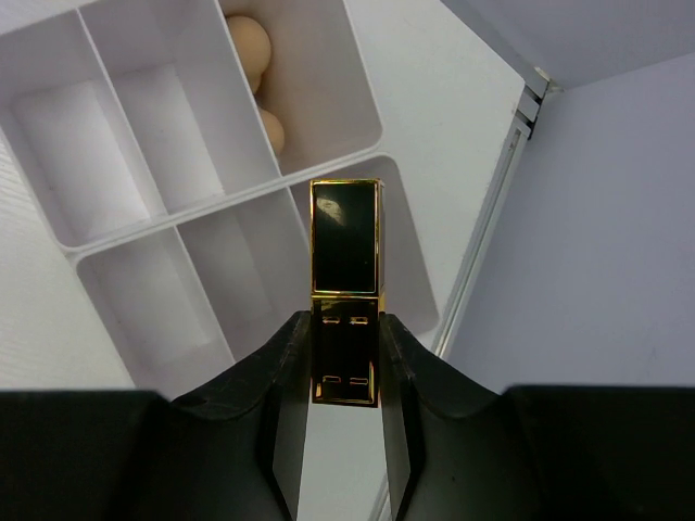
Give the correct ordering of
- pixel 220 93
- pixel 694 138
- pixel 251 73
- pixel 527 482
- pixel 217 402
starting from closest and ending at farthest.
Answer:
pixel 527 482, pixel 217 402, pixel 220 93, pixel 251 73, pixel 694 138

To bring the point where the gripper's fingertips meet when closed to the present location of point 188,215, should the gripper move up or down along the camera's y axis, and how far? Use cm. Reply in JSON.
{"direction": "up", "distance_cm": 4.0}

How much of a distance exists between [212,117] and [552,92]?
387 mm

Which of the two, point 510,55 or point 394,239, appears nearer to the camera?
point 394,239

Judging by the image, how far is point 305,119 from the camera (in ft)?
0.803

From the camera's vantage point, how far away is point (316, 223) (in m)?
0.142

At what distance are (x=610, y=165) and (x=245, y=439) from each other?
1.428 ft

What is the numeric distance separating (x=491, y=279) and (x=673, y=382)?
17.6cm

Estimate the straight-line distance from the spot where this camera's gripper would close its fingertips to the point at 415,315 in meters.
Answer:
0.087

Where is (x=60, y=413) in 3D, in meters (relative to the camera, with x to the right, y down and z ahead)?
(-0.022, 0.012, 0.033)

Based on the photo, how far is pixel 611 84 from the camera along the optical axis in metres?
0.422

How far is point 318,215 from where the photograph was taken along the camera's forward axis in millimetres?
142

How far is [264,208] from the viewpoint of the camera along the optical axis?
0.229 metres

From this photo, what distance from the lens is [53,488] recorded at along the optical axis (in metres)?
0.029

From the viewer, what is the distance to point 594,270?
1.186 ft

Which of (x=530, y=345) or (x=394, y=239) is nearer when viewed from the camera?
(x=394, y=239)

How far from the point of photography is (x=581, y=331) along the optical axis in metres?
0.351

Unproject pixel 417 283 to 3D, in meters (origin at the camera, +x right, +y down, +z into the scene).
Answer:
(0.038, 0.013, 0.220)

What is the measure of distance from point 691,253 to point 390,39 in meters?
0.279

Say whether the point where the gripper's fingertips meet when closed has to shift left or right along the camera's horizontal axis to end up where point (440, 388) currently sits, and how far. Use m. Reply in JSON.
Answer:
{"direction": "right", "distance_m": 0.018}

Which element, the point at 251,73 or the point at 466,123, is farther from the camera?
the point at 466,123

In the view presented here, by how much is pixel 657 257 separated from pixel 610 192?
79 mm

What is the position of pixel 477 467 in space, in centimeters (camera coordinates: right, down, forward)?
(1.3, 2.1, 4.3)

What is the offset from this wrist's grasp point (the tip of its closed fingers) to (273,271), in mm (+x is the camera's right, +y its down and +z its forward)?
(-44, -13, 120)

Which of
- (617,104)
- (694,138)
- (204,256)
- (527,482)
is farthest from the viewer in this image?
(617,104)

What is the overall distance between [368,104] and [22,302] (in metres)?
0.224

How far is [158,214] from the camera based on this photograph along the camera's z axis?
0.859ft
